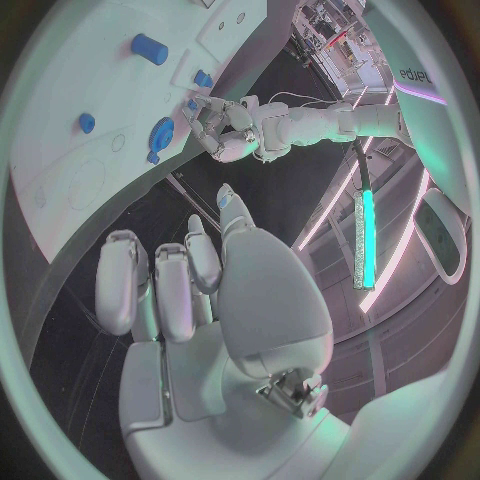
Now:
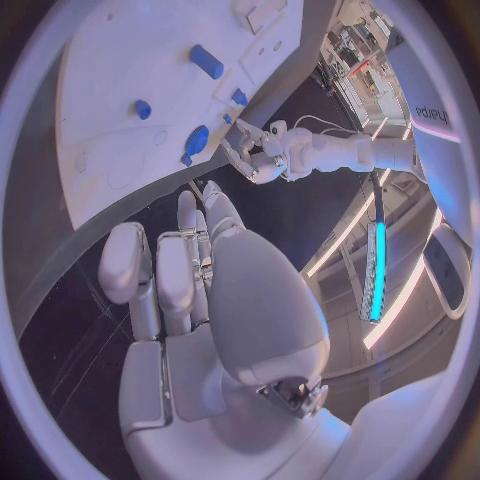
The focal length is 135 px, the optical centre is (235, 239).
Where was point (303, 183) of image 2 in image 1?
[283, 161]
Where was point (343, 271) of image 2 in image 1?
[333, 240]
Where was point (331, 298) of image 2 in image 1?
[324, 268]
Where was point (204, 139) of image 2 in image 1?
[169, 131]
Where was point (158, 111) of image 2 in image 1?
[107, 117]
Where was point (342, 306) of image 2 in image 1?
[335, 275]
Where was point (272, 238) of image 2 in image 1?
[258, 219]
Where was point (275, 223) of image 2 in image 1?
[260, 203]
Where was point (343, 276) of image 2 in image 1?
[333, 245]
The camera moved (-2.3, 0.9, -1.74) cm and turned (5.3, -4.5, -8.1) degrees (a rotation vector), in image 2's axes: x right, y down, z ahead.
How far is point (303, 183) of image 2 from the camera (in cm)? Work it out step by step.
Same point in image 1: (283, 161)
Lens distortion: too large to triangulate
Depth by eye ≈ 91.8 cm
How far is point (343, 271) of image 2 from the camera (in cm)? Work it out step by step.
Same point in image 1: (333, 240)
Lens distortion: too large to triangulate
Depth by eye ≈ 227.4 cm
